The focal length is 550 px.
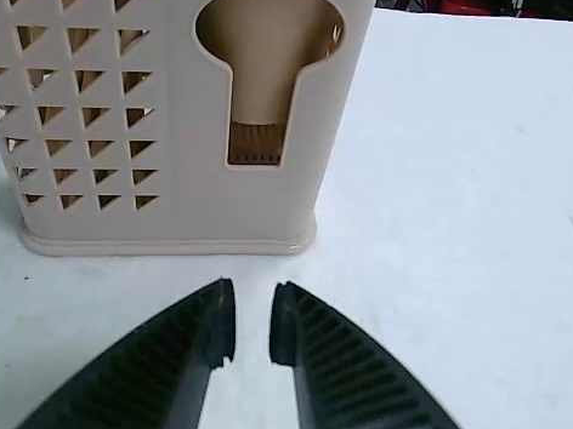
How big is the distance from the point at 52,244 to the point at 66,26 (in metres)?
0.111

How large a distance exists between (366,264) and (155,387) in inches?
7.27

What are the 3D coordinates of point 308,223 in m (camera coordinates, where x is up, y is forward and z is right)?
(-0.004, 0.265, 0.011)

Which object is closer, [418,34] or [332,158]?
[332,158]

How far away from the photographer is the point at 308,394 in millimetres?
100

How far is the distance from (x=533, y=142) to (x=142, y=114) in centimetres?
26.1

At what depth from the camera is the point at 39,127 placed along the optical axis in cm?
18.7

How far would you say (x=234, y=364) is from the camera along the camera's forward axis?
0.738 feet

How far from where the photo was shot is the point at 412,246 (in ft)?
0.922

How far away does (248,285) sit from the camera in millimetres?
252

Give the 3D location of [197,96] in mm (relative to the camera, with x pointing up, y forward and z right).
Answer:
(40, 186, -30)

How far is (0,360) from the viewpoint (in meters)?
0.213

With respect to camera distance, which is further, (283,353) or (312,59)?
(312,59)

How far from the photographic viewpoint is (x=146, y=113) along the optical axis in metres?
0.193

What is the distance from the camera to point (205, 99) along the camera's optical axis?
0.188 meters

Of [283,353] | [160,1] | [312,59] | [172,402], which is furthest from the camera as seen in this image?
[312,59]

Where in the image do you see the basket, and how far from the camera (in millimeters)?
[172, 84], 181 millimeters

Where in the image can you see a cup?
[257,84]

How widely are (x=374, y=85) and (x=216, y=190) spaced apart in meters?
0.193
